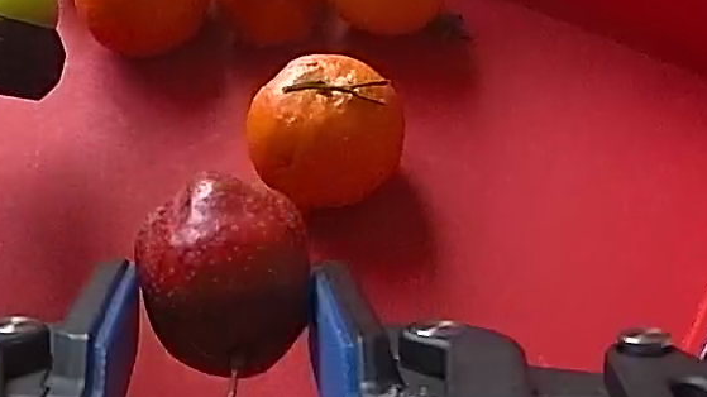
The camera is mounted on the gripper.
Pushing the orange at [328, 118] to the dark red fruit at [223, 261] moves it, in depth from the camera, closer
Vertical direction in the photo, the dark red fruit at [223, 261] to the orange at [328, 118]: up.
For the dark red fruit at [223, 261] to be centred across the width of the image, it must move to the right.
